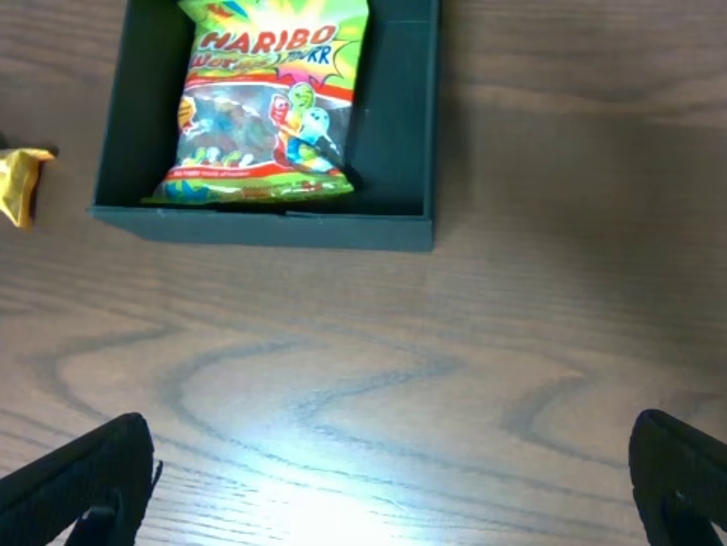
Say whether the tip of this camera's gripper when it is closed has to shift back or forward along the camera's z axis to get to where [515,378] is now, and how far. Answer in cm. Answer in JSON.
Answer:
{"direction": "forward", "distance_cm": 22.1}

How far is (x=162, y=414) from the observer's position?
0.343 meters

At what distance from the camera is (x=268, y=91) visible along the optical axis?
33.5cm

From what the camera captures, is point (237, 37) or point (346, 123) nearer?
point (346, 123)

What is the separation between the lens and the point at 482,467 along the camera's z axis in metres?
0.310

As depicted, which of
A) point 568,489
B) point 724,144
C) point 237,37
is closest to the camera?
point 568,489

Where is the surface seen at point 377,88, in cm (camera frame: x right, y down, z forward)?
(1.1, -13.6, 36.3)

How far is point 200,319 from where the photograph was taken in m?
0.351

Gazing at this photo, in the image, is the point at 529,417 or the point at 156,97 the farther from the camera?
the point at 156,97

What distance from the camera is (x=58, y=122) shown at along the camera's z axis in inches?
15.50

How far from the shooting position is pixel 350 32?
0.341m

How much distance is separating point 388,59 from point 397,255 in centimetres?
15.0

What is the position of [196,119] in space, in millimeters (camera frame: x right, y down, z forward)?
(-116, -107, 346)

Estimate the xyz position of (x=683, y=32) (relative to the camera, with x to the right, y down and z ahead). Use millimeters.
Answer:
(231, -173, 341)

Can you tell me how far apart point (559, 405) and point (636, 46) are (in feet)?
0.857

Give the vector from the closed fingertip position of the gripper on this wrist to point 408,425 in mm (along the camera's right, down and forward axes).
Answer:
(26, 65, 225)

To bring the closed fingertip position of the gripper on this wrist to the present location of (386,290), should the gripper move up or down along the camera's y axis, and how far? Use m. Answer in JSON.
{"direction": "up", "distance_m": 0.023}

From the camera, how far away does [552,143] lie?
34.0 centimetres

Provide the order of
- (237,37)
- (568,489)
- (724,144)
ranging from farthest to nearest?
(237,37) → (724,144) → (568,489)

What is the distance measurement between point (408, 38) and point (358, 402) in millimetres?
267

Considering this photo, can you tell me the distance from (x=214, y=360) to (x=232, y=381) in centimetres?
2.0

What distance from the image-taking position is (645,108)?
33.5cm

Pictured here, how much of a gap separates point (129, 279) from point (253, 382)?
121 mm

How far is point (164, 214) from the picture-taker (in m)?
0.281

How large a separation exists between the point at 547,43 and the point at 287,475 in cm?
35.5

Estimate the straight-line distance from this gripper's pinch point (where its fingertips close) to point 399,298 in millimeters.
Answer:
242
